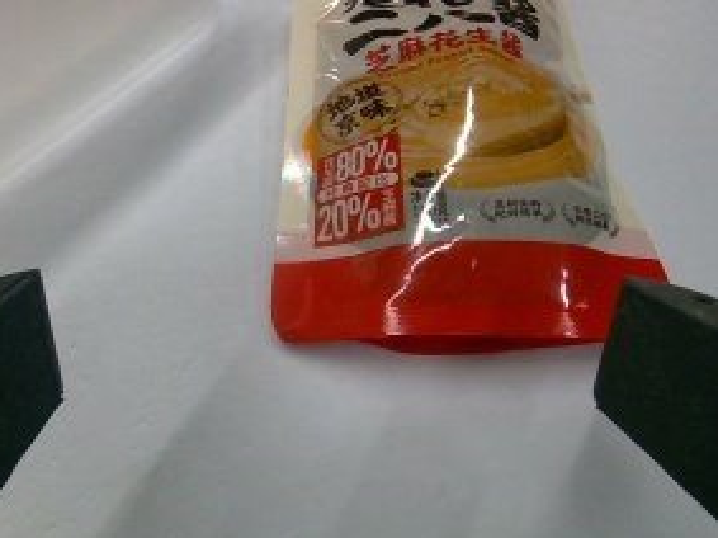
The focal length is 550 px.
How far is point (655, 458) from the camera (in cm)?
8.0
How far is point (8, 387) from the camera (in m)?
0.073
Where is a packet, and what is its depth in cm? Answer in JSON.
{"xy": [463, 237], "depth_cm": 12.2}
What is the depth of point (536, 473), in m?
0.113
